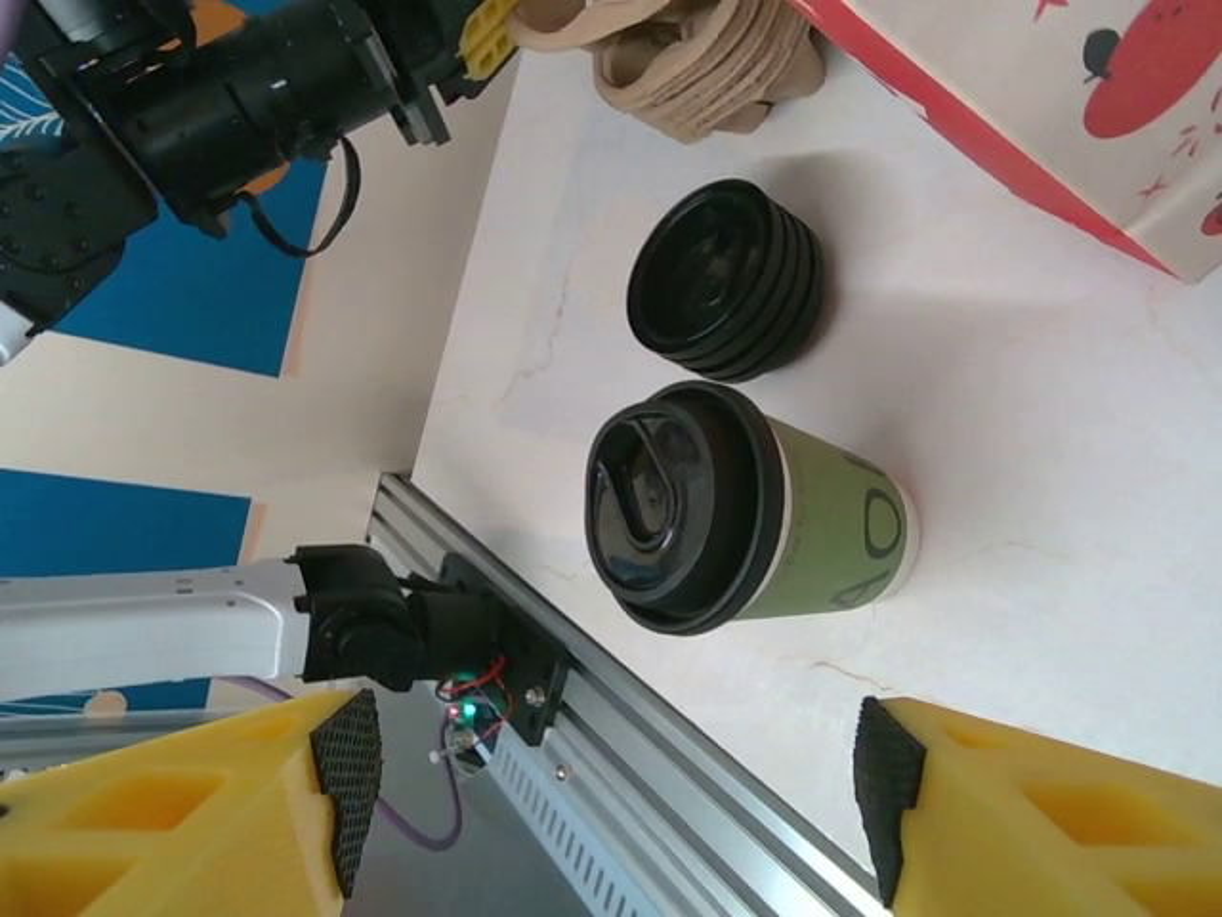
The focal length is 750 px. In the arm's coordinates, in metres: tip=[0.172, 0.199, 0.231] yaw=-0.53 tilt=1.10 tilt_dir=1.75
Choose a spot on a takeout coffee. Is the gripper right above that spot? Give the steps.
Takeout coffee: at (764, 518)
Spot straight below the gripper: (1198, 697)
Error right in the picture ≈ -0.073 m
Error up in the picture ≈ 0.052 m
Picture right, in the arm's axes = (cos(yaw), sin(yaw)) = (cos(-0.53), sin(-0.53)) = (0.863, -0.506)
Picture up, in the arm's axes = (-sin(yaw), cos(yaw)) = (0.506, 0.863)
Move = error right · picture right + error up · picture up = -0.073 · (0.863, -0.506) + 0.052 · (0.506, 0.863) = (-0.037, 0.082) m
Target = tip + move = (0.172, 0.199) + (-0.037, 0.082) = (0.135, 0.281) m
Distance to move = √((-0.037)² + 0.082²) = 0.090 m
Lined up (within 0.02 m)? 0.090 ≥ 0.02, so no
